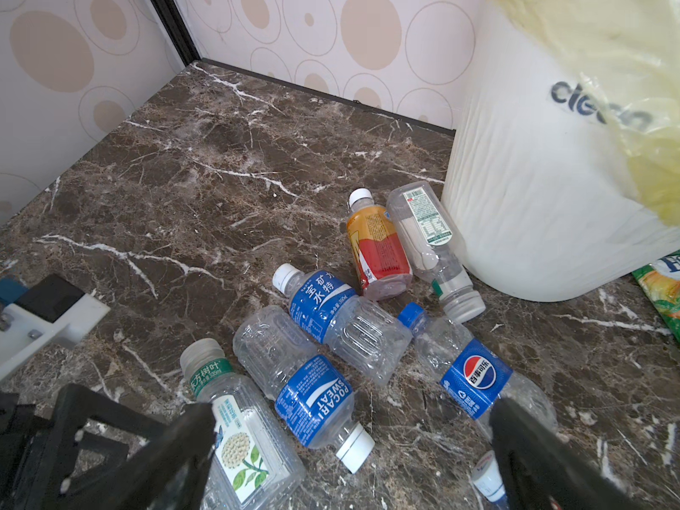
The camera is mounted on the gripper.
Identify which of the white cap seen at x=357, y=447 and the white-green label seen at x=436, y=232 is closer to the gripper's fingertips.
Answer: the white cap
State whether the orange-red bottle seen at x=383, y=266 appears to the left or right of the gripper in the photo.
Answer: right
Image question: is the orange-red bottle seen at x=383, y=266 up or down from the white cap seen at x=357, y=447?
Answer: up
